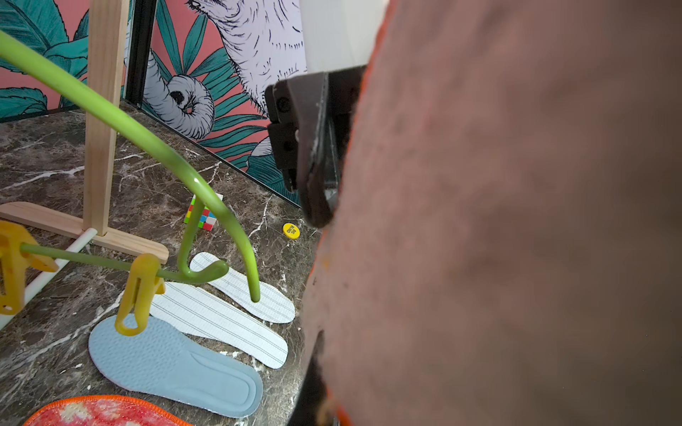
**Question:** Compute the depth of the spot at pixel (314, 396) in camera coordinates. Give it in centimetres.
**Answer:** Somewhere near 6 cm.

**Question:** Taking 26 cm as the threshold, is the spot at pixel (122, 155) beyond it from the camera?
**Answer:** Yep

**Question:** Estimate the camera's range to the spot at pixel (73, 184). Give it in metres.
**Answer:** Looks like 0.44 m.

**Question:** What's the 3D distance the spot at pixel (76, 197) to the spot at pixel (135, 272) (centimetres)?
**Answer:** Around 45 cm, point to point.

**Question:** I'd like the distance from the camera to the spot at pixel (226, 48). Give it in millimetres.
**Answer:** It's 645 mm away.

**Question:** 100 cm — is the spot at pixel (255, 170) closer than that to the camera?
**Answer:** Yep

